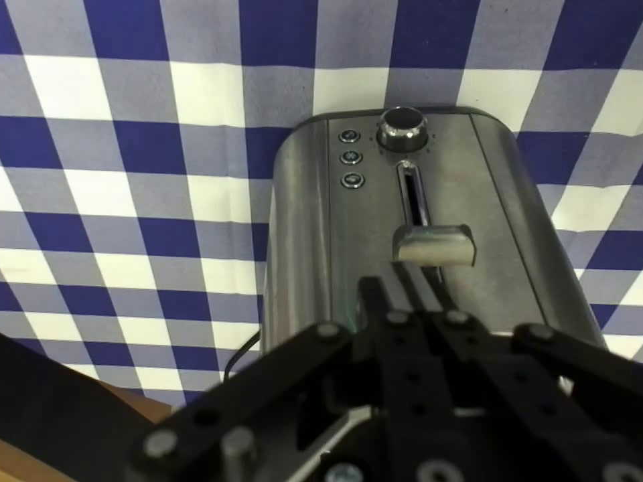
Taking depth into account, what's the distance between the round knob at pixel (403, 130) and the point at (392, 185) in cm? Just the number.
3.3
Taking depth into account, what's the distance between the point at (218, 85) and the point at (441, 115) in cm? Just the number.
13.7
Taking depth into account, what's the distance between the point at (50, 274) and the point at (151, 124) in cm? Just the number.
19.3
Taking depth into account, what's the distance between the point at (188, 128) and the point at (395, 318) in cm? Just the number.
24.6
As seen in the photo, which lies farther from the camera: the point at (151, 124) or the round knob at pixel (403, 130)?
point at (151, 124)
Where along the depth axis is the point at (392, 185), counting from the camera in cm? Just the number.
24.9
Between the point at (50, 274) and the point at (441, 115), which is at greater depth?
point at (50, 274)
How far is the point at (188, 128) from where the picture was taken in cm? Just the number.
32.8
